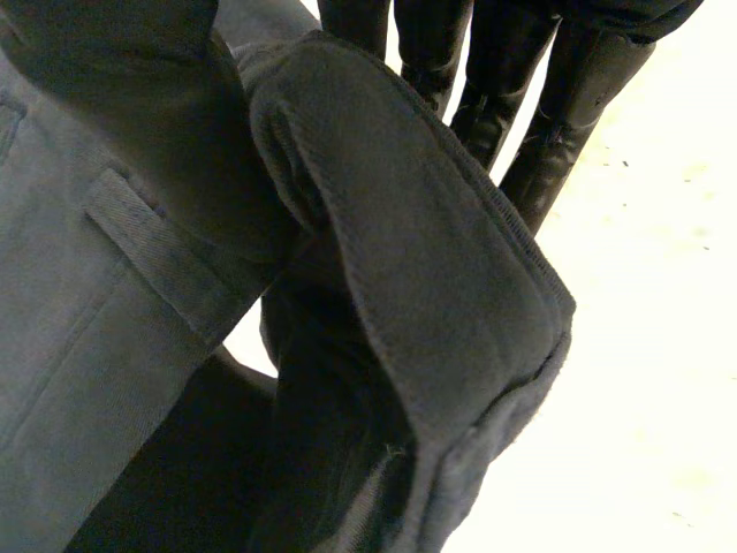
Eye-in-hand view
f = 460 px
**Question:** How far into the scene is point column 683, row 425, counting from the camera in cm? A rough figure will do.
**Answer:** Around 57 centimeters.

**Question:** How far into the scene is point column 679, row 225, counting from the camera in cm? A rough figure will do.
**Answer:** Around 58 centimeters.

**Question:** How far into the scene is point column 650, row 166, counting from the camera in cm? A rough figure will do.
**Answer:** Around 60 centimeters.

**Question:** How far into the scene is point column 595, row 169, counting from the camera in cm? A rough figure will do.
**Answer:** Around 64 centimeters.

